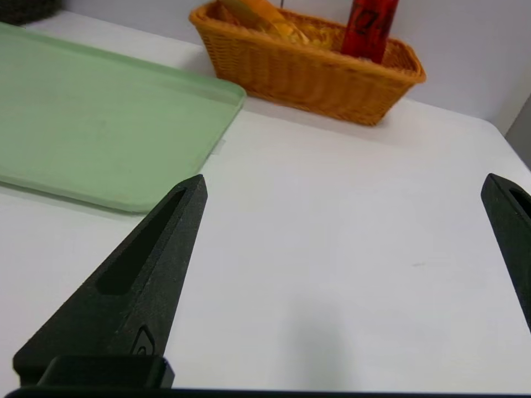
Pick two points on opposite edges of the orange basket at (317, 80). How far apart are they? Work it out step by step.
True size: about 25.2 cm
Edges: (200, 35), (408, 89)
Size in pixels = sqrt((408 - 200)^2 + (89 - 35)^2) = 215 px
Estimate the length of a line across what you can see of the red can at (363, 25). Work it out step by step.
True size: about 5.3 cm
Edges: (348, 21), (389, 32)
Size in pixels = sqrt((389 - 348)^2 + (32 - 21)^2) = 42 px
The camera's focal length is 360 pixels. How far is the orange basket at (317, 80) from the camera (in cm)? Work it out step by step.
Depth = focal length * true size / size in pixels = 360 * 25.2 / 215 = 42.2 cm
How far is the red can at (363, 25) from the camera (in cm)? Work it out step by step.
Depth = focal length * true size / size in pixels = 360 * 5.3 / 42 = 45.4 cm
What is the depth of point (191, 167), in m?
0.32
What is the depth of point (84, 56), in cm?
44.9
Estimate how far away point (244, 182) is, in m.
0.32
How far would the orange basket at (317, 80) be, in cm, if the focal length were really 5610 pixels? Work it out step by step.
Depth = focal length * true size / size in pixels = 5610 * 25.2 / 215 = 657.5 cm
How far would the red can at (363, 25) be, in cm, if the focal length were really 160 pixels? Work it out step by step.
Depth = focal length * true size / size in pixels = 160 * 5.3 / 42 = 20.2 cm
